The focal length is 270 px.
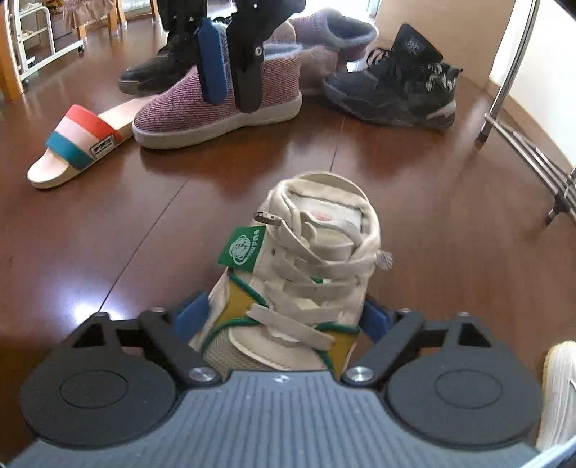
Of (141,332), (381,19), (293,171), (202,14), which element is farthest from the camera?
(381,19)

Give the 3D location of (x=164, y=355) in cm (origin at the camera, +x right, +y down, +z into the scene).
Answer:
(-3.5, 3.3, 6.3)

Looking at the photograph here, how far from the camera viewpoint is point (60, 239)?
195 mm

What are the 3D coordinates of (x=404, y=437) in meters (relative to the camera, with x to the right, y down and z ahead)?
(0.022, 0.039, 0.037)

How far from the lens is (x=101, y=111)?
33.9 cm

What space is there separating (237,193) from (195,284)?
0.100m

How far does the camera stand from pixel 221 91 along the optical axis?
15.3 cm

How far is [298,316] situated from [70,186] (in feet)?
1.005

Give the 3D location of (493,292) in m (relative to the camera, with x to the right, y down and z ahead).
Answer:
(0.213, 0.058, 0.214)

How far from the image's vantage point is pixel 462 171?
33.6 centimetres

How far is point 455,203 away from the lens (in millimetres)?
286

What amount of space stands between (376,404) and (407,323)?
40 millimetres

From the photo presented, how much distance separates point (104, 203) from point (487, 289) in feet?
1.327

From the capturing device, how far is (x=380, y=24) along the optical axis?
1.171m

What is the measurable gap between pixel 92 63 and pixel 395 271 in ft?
3.279

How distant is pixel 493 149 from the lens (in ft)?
1.406

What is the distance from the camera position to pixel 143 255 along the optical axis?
7.90 inches

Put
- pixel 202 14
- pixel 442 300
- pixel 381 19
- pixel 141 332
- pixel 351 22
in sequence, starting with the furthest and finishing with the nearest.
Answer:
pixel 381 19 → pixel 351 22 → pixel 442 300 → pixel 202 14 → pixel 141 332

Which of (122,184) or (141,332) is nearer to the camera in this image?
(141,332)

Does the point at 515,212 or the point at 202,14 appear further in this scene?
the point at 515,212

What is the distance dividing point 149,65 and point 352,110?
1.114 ft

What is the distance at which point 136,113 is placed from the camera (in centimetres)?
29.8
